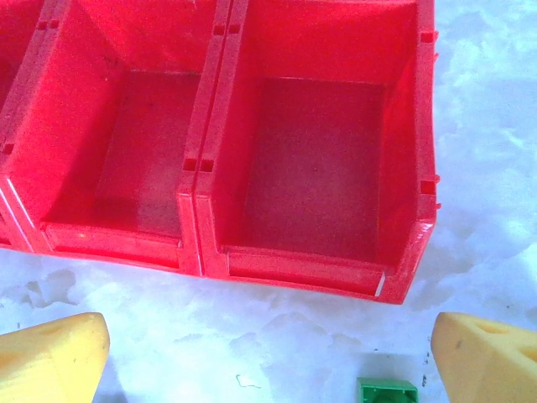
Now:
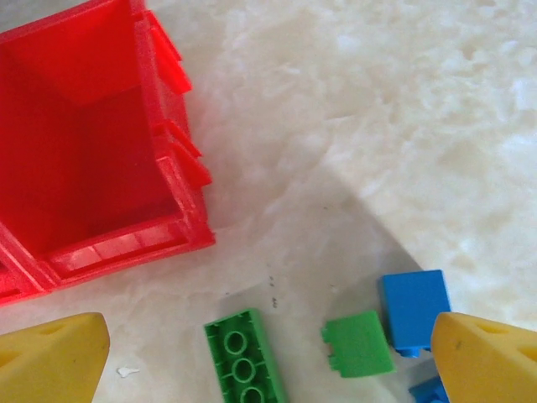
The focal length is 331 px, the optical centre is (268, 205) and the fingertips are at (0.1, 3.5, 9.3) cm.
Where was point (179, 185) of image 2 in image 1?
[419, 247]
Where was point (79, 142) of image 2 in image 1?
[262, 119]
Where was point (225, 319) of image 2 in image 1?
[387, 388]
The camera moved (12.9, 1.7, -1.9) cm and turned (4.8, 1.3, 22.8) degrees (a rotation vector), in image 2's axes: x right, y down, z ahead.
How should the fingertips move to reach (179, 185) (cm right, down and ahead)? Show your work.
In image 1: (419, 247)
Lens distortion: small
Without the rotation = (419, 247) rotated by (-4.8, -1.3, -22.8) degrees = (421, 214)
Shift in x = 421 - 179 = 242 px
Pixels from centre = 421 - 268 = 153 px
Depth = (focal length * move right - pixels from centre * move ahead) / shift = (331 * 12.9 - 153 * (-1.9)) / 242 = (4269.9 - (-290.7)) / 242 = 4560.6 / 242 = 18.8 cm
Right of the camera = (x - centre x) * depth / focal length = (179 - 268) * 18.8 / 331 = -5.1 cm
Down from the camera = (y - centre y) * depth / focal length = (185 - 205) * 18.8 / 331 = -1.1 cm
From the fingertips = (right, down, depth) - fingertips = (-5.1, -1.1, 18.8) - (0.1, 3.5, 9.3) = (-5.2, -4.6, 9.5) cm
Between the fingers? no
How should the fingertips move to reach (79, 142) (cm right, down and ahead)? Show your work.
In image 1: (262, 119)
Lens distortion: small
Without the rotation = (262, 119) rotated by (-4.8, -1.3, -22.8) degrees = (228, 158)
Shift in x = 228 - 79 = 149 px
Pixels from centre = 228 - 268 = -40 px
Depth = (focal length * move right - pixels from centre * move ahead) / shift = (331 * 12.9 - (-40) * (-1.9)) / 149 = (4269.9 - 76) / 149 = 4193.9 / 149 = 28.1 cm
Right of the camera ~ -16.3 cm
Down from the camera ~ -5.4 cm
From the fingertips = (right, down, depth) - fingertips = (-16.3, -5.4, 28.1) - (0.1, 3.5, 9.3) = (-16.4, -8.9, 18.8) cm
Between the fingers? no
